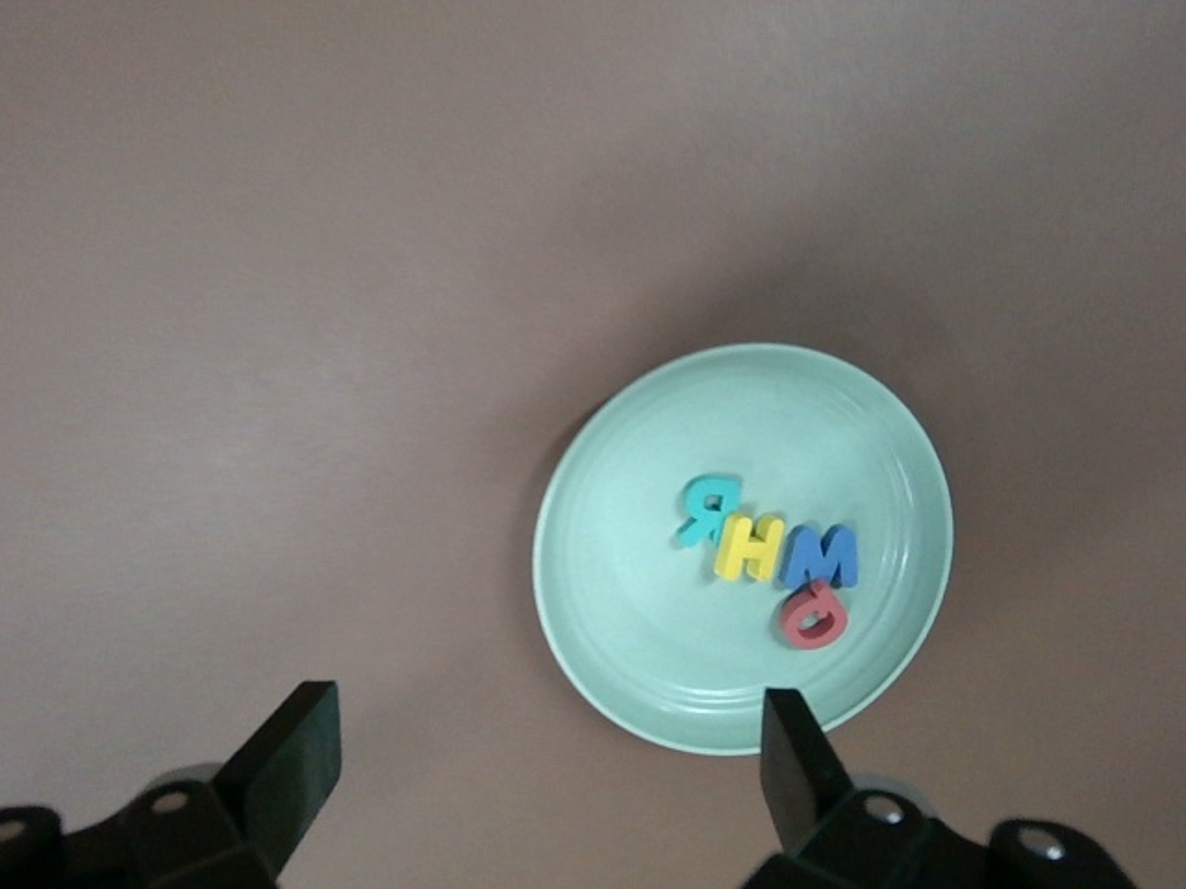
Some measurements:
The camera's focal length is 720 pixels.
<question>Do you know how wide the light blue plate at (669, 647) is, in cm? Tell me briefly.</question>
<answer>Measured across, the light blue plate at (669, 647) comes to 19.9cm.</answer>
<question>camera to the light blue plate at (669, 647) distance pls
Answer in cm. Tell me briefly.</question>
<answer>Along the camera's viewing axis, the light blue plate at (669, 647) is 35.9cm out.</answer>
